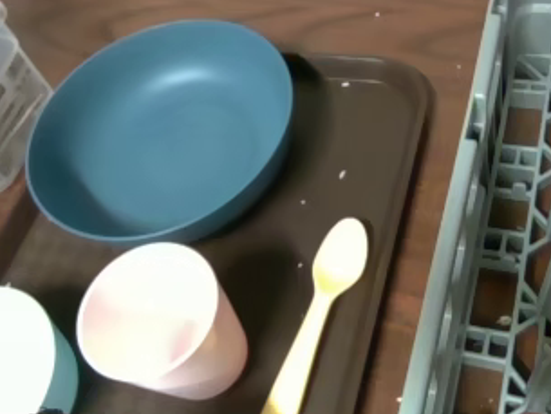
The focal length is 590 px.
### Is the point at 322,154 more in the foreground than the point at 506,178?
nope

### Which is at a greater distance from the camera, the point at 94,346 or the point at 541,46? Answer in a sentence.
I'd go with the point at 541,46.

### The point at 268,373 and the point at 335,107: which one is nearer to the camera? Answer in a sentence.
I'd say the point at 268,373.

